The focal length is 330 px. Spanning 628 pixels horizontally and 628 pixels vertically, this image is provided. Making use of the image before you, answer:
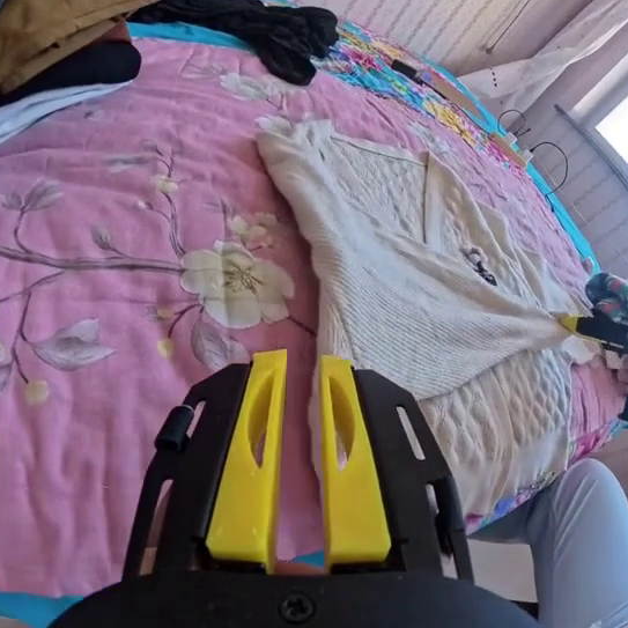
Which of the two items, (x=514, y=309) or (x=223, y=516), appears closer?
(x=223, y=516)

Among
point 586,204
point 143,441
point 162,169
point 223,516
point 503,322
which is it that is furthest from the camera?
point 586,204

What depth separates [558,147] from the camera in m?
1.577

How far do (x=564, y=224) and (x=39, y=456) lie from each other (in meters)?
1.497

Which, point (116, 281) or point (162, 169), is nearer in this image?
point (116, 281)

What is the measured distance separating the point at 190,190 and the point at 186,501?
312 millimetres

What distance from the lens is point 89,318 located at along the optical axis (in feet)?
0.695

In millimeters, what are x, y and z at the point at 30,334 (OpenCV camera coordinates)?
(-206, 9, 183)

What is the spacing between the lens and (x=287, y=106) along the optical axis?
0.504 m

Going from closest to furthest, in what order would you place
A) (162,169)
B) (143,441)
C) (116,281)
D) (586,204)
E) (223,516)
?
(223,516) → (143,441) → (116,281) → (162,169) → (586,204)

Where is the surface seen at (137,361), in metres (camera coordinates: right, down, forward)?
(-0.130, 0.032, 0.217)

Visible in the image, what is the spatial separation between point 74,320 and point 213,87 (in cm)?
43.7

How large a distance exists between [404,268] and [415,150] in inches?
15.39

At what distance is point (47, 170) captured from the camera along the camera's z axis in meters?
0.254

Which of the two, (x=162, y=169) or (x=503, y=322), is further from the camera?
(x=503, y=322)

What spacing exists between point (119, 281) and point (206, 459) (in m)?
0.217

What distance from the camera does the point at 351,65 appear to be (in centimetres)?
81.3

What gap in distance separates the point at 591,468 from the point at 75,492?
0.769m

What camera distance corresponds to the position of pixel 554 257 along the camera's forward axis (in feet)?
2.456

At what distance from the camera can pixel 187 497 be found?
0.063m

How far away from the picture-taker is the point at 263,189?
1.172 ft

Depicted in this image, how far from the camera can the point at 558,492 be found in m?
0.450

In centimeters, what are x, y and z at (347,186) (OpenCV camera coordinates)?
(4.7, -17.9, 44.1)
